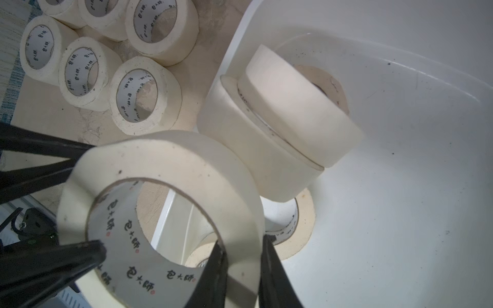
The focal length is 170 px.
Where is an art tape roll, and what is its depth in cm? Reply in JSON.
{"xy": [291, 105], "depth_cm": 11.7}
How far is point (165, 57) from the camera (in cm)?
28.3
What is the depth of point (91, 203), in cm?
8.3
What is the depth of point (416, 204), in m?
0.215
